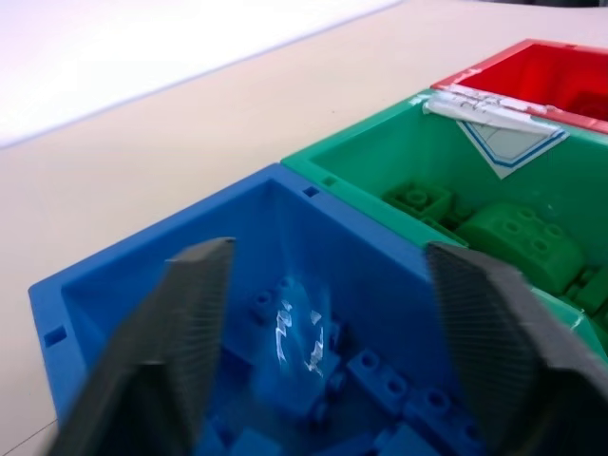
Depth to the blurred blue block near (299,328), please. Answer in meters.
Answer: 0.179
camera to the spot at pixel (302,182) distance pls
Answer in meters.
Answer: 0.174
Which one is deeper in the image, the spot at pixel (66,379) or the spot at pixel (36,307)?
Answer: spot at pixel (36,307)
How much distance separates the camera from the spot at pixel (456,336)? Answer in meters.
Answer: 0.083
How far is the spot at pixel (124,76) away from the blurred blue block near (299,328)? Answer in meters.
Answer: 0.460
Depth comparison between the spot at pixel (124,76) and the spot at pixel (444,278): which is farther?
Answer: spot at pixel (124,76)
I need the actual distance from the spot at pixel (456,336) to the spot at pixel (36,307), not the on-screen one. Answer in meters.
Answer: 0.140
